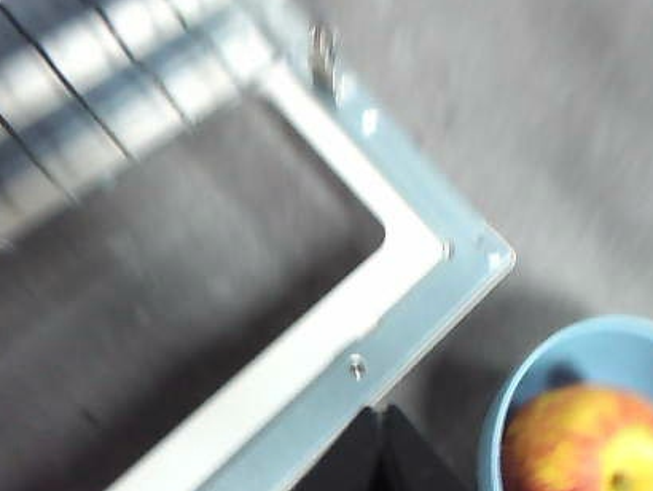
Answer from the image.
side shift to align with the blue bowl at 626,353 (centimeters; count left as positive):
-10.6
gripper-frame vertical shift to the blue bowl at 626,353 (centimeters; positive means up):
-8.2
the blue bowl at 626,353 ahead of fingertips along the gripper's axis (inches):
6.9
